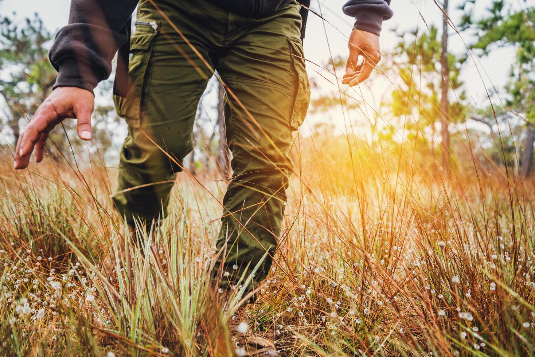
What is the range offset of the cargo pants pocket at column 138, row 76 behind the sleeve cuff at column 76, row 74, in millimetres?
Answer: 198
how far is the sleeve cuff at column 76, row 74 from the cargo pants pocket at column 138, row 76 in real life
In millimetres, please.
Answer: 211
From the camera, how far is point column 252, row 201, in millimetres?
Answer: 932
For this image, determine the depth of point column 199, row 15. In millimetres, please.
Answer: 912
Please tell me the depth of point column 235, row 194 as seen from the camera. In millimetres, please.
Answer: 955
Let me know the depth of point column 171, row 101. In millimetres, please.
Answer: 922
